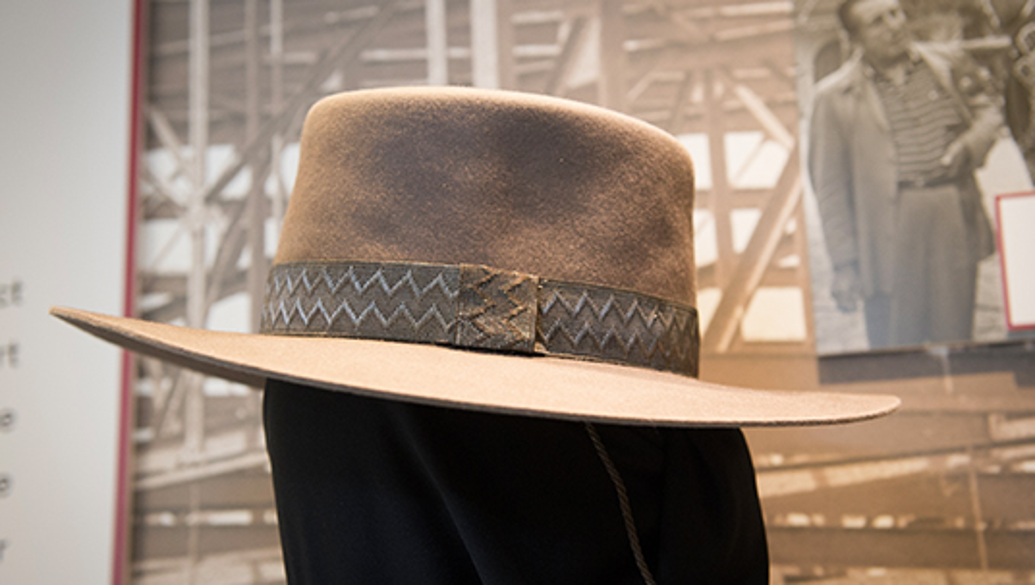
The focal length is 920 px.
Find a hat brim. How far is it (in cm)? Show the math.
Position in the image: (479, 377)
Edges: (51, 313), (896, 406)
Size in the image = sqrt((896 - 51)^2 + (406 - 313)^2) = 850 px
Actual size: about 33.7 cm
Depth = focal length * actual size / size in the image = 920 * 33.7 / 850 = 36.5 cm
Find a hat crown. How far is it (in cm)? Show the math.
Position in the image: (495, 190)
Edges: (302, 167), (688, 209)
Size in the image = sqrt((688 - 302)^2 + (209 - 167)^2) = 388 px
Actual size: about 17.9 cm
Depth = focal length * actual size / size in the image = 920 * 17.9 / 388 = 42.4 cm
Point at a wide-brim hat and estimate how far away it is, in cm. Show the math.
Position in the image: (487, 269)
Edges: (53, 309), (898, 402)
Size in the image = sqrt((898 - 53)^2 + (402 - 309)^2) = 850 px
Actual size: about 38.6 cm
Depth = focal length * actual size / size in the image = 920 * 38.6 / 850 = 41.8 cm
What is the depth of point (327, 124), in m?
0.442
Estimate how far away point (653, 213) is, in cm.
44.7
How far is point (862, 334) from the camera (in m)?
0.611
